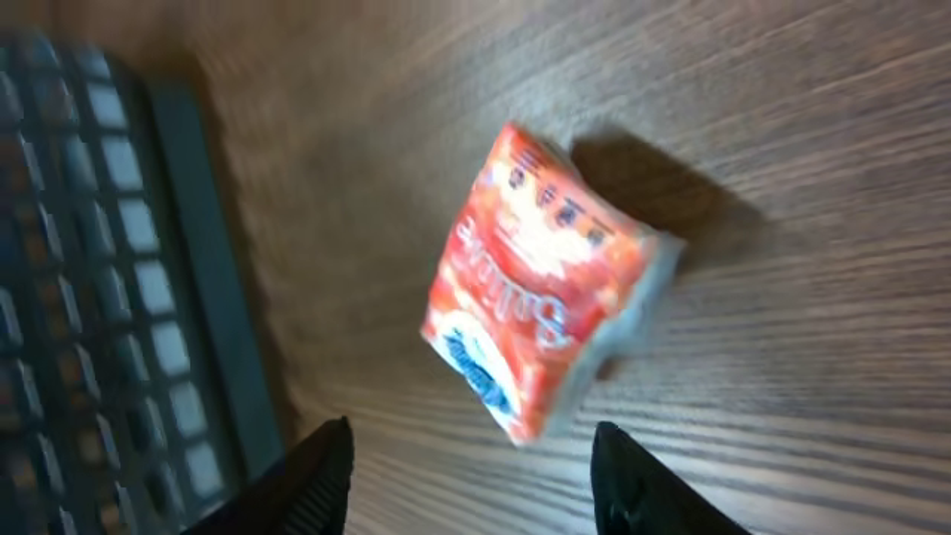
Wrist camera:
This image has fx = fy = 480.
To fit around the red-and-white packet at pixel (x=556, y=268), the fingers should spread 5 cm.
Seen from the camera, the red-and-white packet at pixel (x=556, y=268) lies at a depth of 11 cm.
